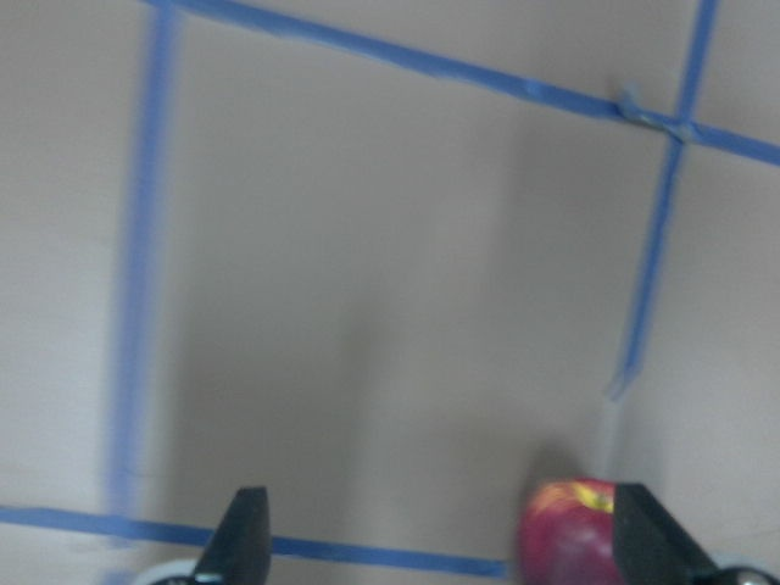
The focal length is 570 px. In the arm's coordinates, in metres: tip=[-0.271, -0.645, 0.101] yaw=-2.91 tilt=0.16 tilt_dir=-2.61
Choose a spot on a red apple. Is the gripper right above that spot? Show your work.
Red apple: at (564, 539)
Spot straight below the gripper: (383, 397)
Error right in the image ≈ 0.083 m
Error up in the image ≈ -0.067 m
Image right, in the arm's axes = (cos(yaw), sin(yaw)) = (cos(-2.91), sin(-2.91)) = (-0.973, -0.230)
Image up, in the arm's axes = (-sin(yaw), cos(yaw)) = (0.230, -0.973)
Move = error right × image right + error up × image up = 0.083 × (-0.973, -0.230) + (-0.067) × (0.230, -0.973) = (-0.096, 0.046) m
Target = tip + move = (-0.271, -0.645) + (-0.096, 0.046) = (-0.367, -0.599) m
Distance to move = √((-0.096)² + 0.046²) = 0.106 m
Lined up (within 0.02 m)? 0.106 ≥ 0.02, so no
